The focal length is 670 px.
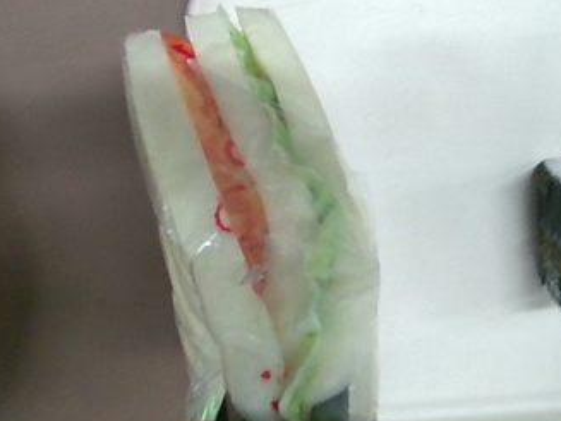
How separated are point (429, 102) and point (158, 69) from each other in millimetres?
161

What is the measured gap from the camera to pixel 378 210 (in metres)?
0.344

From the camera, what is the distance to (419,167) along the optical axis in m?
0.336

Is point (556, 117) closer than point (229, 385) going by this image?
No

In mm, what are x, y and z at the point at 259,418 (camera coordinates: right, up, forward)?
(-4, -44, 146)

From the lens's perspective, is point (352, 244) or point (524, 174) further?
point (524, 174)

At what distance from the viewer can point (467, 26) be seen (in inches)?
12.28

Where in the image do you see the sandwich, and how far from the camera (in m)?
(258,225), 0.174 m

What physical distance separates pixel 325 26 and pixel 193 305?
0.611 feet

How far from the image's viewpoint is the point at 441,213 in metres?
0.345

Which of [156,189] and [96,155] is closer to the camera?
[156,189]

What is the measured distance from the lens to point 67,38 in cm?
32.1

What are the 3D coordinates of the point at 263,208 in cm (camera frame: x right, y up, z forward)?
(-0.4, 0.1, 17.7)

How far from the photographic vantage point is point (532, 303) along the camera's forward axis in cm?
36.2

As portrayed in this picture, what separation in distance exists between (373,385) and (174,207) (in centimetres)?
6.9

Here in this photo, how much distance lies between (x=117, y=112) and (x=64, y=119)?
0.083 feet

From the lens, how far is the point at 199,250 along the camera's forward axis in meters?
0.172

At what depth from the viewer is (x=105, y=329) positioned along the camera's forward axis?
37.2cm
